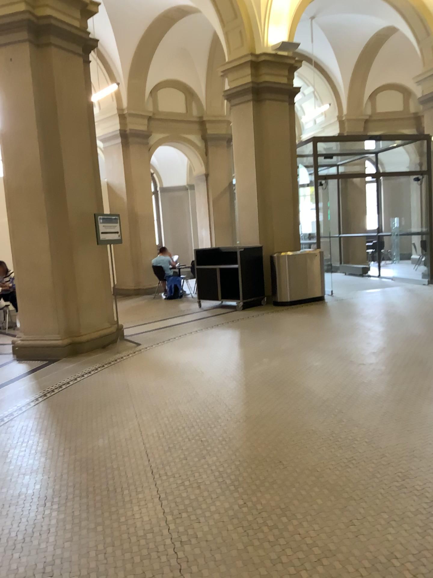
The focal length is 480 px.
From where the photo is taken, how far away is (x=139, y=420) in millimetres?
3844

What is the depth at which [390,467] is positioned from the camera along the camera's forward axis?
9.35 ft

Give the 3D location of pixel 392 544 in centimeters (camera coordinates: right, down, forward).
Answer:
(79, 116, 218)

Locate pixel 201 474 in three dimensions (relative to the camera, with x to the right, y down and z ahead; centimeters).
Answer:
(-10, 113, 292)

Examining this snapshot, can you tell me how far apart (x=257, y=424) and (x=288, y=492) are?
38.0 inches

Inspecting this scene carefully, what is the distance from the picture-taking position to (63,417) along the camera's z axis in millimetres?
3990

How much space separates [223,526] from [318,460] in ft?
2.78

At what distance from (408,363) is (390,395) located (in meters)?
0.86

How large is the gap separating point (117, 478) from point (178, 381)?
1.86 m

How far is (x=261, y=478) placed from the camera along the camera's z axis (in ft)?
9.26

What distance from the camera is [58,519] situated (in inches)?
101

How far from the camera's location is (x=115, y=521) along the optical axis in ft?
8.20

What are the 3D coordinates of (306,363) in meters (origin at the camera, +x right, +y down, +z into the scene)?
(0.92, 0.79, 4.98)

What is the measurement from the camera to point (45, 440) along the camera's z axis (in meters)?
3.57

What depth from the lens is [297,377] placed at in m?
4.59

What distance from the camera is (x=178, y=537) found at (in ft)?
7.66
